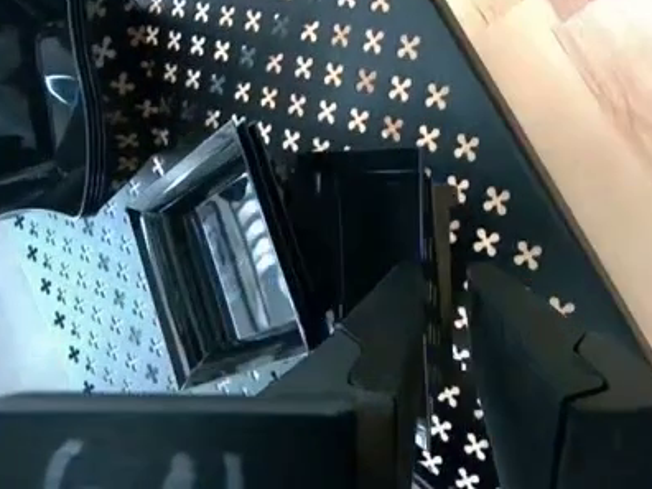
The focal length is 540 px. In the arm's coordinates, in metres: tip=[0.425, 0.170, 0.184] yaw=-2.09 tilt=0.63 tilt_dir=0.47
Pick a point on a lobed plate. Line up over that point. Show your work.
Lobed plate: at (15, 69)
Spot straight below the gripper: (611, 230)
Offset right in the picture ≈ -0.182 m
Offset up in the picture ≈ 0.067 m
Picture right, in the arm's axes = (cos(yaw), sin(yaw)) = (cos(-2.09), sin(-2.09)) = (-0.496, -0.868)
Picture up, in the arm's axes = (-sin(yaw), cos(yaw)) = (0.868, -0.496)
Move = offset right · picture right + offset up · picture up = -0.182 · (-0.496, -0.868) + 0.067 · (0.868, -0.496) = (0.148, 0.125) m
New position = tip + move = (0.425, 0.170) + (0.148, 0.125) = (0.573, 0.295) m
Length of the move = √(0.148² + 0.125²) = 0.194 m
Already lined up (within 0.02 m)? 0.194 ≥ 0.02, so no
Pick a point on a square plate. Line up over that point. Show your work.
Square plate: at (229, 267)
Spot straight below the gripper: (611, 230)
Offset right in the picture ≈ -0.088 m
Offset up in the picture ≈ -0.004 m
Picture right, in the arm's axes = (cos(yaw), sin(yaw)) = (cos(-2.09), sin(-2.09)) = (-0.496, -0.868)
Picture up, in the arm's axes = (-sin(yaw), cos(yaw)) = (0.868, -0.496)
Move = offset right · picture right + offset up · picture up = -0.088 · (-0.496, -0.868) + (-0.004) · (0.868, -0.496) = (0.040, 0.078) m
New position = tip + move = (0.425, 0.170) + (0.040, 0.078) = (0.465, 0.248) m
Length of the move = √(0.040² + 0.078²) = 0.088 m
Already lined up (within 0.02 m)? 0.088 ≥ 0.02, so no
